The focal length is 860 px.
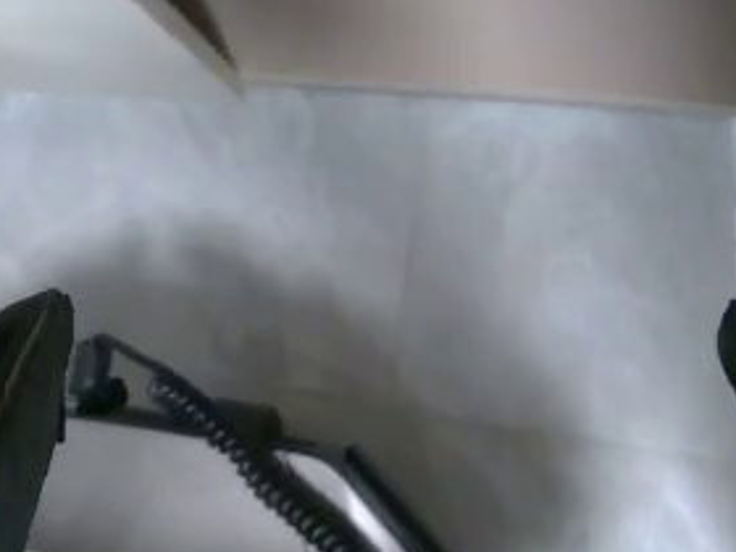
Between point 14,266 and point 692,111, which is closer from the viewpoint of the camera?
point 692,111

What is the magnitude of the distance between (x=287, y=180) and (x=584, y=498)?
1.238ft

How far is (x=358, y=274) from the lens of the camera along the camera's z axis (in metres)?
0.76

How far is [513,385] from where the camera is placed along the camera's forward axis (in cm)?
72.8

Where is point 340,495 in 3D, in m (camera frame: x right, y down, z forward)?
(-0.017, 0.133, 0.510)

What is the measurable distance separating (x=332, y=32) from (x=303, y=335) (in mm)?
262

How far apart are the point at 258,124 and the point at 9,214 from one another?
10.46 inches

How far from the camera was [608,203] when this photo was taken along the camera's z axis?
72.7 centimetres

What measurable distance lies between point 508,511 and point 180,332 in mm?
336

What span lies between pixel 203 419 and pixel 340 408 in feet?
0.84

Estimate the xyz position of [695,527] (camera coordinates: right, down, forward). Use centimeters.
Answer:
(26.4, 20.3, 68.8)

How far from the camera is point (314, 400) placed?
2.503 feet

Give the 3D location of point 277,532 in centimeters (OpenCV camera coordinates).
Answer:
(-5.4, 15.3, 50.0)

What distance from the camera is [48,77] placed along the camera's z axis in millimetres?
616

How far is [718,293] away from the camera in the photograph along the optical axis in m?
0.70

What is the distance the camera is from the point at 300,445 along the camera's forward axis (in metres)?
0.52

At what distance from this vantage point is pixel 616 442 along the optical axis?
70.7cm

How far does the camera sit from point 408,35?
2.108 feet

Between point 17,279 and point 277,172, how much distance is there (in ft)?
0.92
